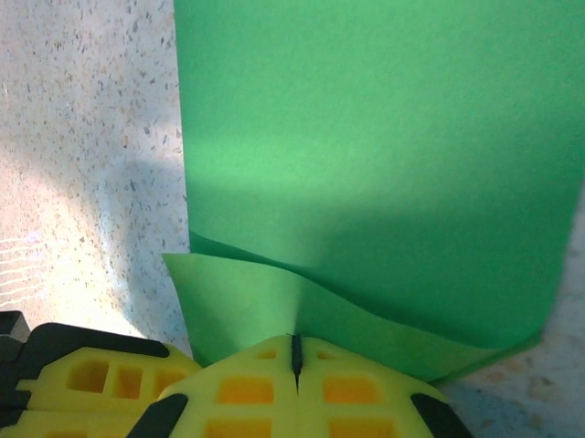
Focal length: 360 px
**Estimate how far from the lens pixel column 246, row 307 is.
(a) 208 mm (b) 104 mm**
b

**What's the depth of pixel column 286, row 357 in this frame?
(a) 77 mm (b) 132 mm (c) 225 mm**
a

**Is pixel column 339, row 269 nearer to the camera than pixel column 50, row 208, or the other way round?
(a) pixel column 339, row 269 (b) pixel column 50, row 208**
a

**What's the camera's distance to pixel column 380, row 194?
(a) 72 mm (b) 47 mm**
a

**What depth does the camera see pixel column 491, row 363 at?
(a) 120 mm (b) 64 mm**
b

